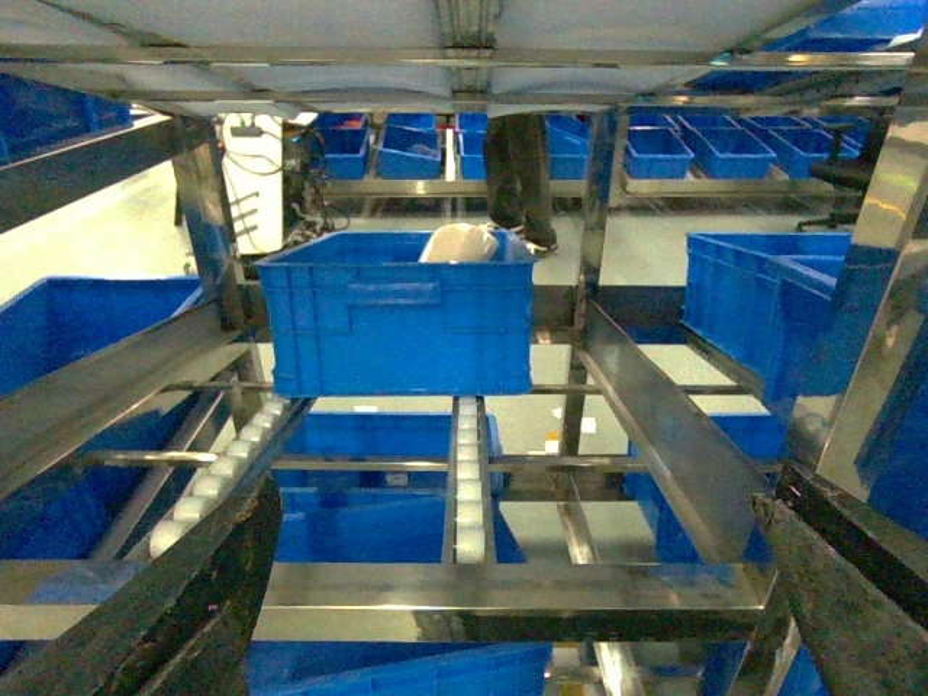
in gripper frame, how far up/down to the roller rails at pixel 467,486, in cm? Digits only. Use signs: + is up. -30.2
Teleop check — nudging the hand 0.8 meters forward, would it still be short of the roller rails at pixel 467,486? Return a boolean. False
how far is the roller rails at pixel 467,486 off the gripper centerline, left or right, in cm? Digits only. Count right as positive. -1.6
